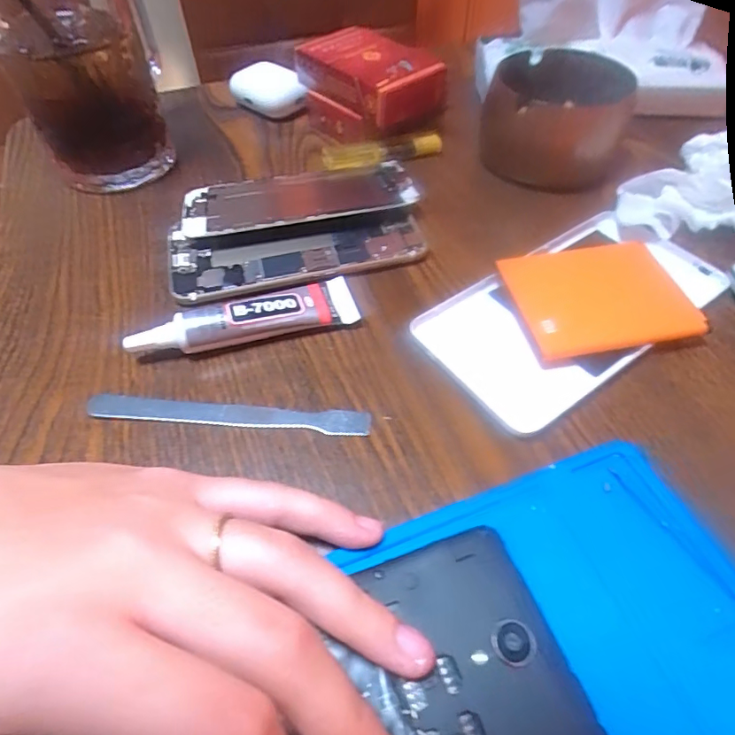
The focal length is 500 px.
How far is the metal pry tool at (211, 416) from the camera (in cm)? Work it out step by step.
Edges: (87, 405), (371, 425)
Physical size across the view ≈ 12.1 cm
Apparent size = sqrt((371 - 87)^2 + (425 - 405)^2) = 285 px
Distance from the camera = focal length * physical size / apparent size = 500 * 12.1 / 285 = 21.2 cm
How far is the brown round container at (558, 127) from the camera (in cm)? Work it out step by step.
Edges: (481, 112), (633, 112)
Physical size across the view ≈ 9.8 cm
Apparent size = 633 - 481 = 152 px
Distance from the camera = focal length * physical size / apparent size = 500 * 9.8 / 152 = 32.2 cm
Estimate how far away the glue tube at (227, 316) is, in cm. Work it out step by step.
Edges: (123, 348), (353, 299)
Physical size across the view ≈ 11.2 cm
Apparent size = sqrt((353 - 123)^2 + (348 - 299)^2) = 235 px
Distance from the camera = focal length * physical size / apparent size = 500 * 11.2 / 235 = 23.8 cm
